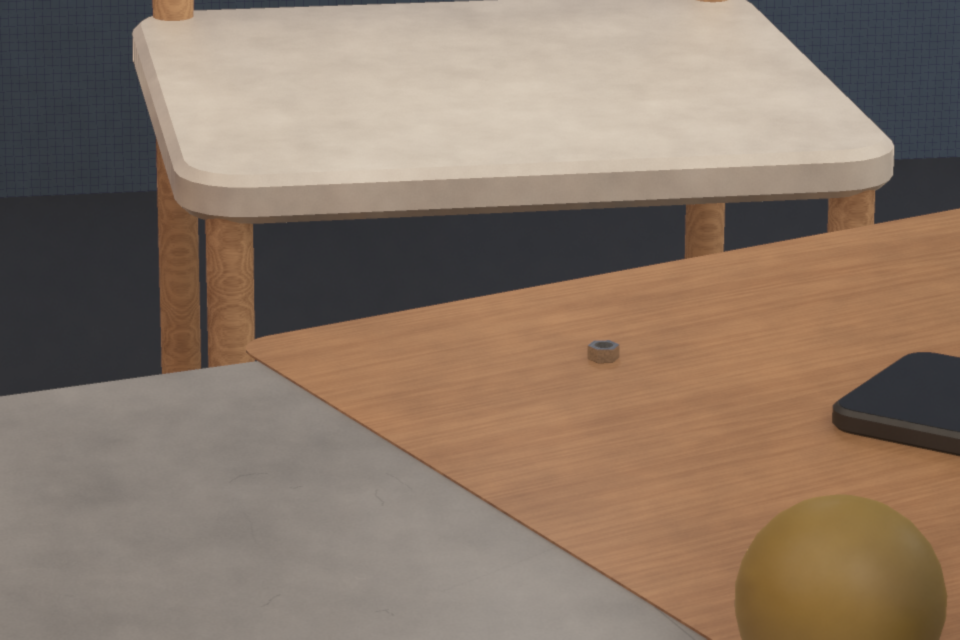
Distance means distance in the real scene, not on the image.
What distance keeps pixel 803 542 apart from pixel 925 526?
15.4 centimetres

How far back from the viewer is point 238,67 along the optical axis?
7.517 ft

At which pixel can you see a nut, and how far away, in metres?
[603,351], 1.207 metres

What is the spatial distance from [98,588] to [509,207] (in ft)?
3.544

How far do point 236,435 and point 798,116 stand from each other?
109.1 cm

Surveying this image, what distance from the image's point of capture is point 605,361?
1.208 meters

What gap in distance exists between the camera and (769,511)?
1.080 m

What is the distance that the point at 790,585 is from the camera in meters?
0.920

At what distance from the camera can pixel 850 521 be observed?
925 millimetres

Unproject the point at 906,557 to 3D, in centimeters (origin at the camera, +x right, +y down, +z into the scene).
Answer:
(11.2, 6.2, 92.2)

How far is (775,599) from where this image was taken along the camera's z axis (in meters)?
0.922

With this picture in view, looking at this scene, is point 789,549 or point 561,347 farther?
point 561,347

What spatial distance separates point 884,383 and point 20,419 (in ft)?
0.937

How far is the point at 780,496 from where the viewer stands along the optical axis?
109.1 cm

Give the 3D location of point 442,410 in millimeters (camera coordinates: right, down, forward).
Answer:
(-12, 30, 1163)

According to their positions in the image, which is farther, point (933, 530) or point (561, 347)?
point (561, 347)

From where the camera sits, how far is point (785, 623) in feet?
3.018

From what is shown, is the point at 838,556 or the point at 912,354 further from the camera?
the point at 912,354
